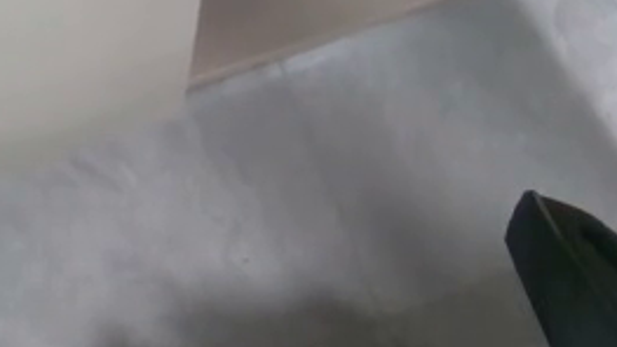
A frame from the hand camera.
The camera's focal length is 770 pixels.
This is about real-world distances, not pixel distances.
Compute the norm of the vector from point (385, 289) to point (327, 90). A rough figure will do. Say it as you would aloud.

nineteen centimetres

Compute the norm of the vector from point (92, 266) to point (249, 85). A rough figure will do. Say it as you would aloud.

twenty-two centimetres

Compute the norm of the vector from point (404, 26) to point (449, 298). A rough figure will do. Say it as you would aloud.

twenty-seven centimetres

